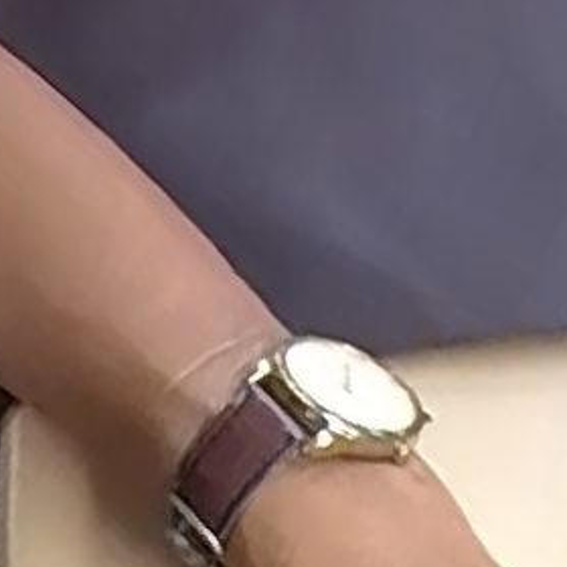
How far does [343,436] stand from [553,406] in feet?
0.315

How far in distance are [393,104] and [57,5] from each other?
0.149 metres

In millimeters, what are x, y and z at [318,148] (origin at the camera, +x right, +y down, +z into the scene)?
(15, -56, 527)

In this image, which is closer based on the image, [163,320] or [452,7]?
[163,320]

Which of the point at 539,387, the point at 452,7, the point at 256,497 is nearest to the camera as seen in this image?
the point at 256,497

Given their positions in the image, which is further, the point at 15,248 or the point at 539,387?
the point at 539,387

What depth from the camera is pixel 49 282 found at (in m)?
0.295

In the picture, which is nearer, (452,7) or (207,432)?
(207,432)

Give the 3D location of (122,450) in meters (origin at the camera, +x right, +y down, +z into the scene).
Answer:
(-0.037, 0.038, 0.296)

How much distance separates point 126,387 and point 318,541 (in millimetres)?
58

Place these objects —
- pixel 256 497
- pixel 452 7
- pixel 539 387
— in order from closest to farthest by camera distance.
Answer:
pixel 256 497 < pixel 539 387 < pixel 452 7

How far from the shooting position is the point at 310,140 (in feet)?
1.739

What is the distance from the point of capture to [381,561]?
0.263 m

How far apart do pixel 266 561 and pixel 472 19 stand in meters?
0.279

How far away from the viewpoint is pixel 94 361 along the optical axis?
0.292m

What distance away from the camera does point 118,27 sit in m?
0.532

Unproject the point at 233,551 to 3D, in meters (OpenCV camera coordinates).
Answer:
(-0.010, 0.057, 0.272)

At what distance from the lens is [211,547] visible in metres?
0.277

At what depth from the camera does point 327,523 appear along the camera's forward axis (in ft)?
0.872

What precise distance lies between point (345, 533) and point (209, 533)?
1.21 inches

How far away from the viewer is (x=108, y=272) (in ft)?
0.961

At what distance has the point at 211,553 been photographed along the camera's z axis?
0.278 metres

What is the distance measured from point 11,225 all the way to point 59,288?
21mm
